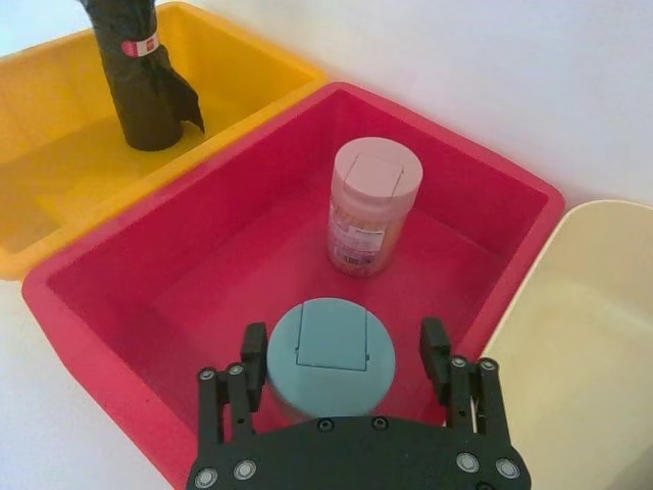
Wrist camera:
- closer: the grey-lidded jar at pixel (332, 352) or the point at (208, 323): the grey-lidded jar at pixel (332, 352)
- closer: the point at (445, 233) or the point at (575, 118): the point at (575, 118)
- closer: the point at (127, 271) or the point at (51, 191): the point at (127, 271)
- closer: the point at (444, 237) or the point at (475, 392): the point at (475, 392)
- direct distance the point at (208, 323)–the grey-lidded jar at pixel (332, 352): 0.119m
